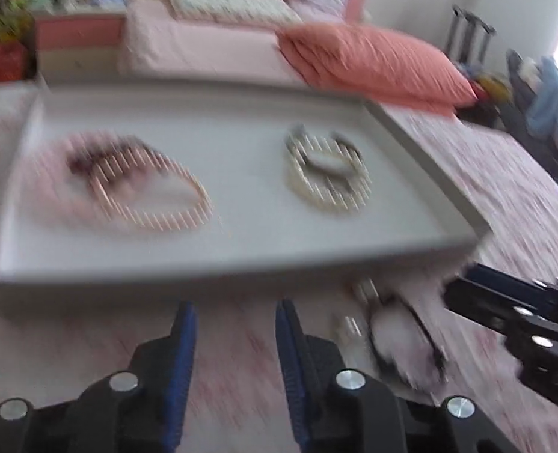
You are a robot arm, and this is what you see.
Along the viewing direction, how far away is the spot at pixel [289, 60]? Answer: About 1398 mm
Distance of the spot at pixel [523, 305] from the lens? Answer: About 147 mm
How far into the scene is the spot at pixel [422, 340], counting from the camera? Answer: About 208 mm
Depth difference? the spot at pixel [487, 44] vs. the spot at pixel [297, 90]. Answer: About 1921 mm
Checking: how far is the spot at pixel [88, 121] from my camera right now? Answer: About 262 mm
